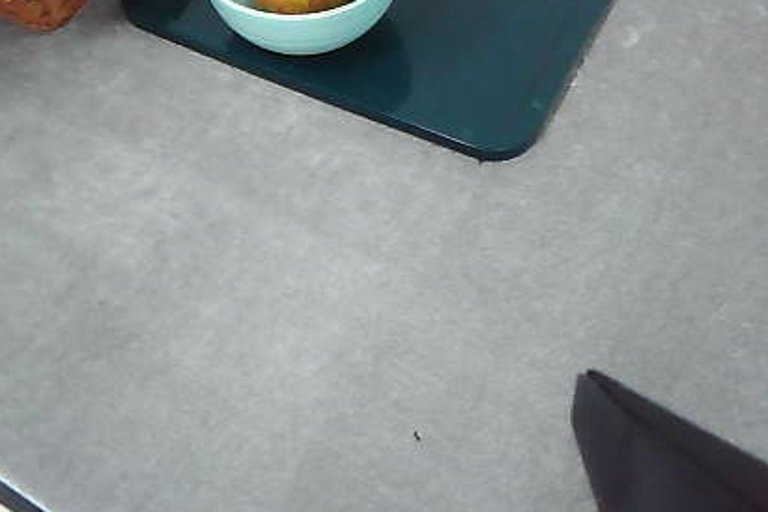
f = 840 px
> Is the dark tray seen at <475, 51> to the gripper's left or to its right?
right
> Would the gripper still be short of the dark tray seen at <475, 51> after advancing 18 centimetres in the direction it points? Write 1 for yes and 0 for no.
1
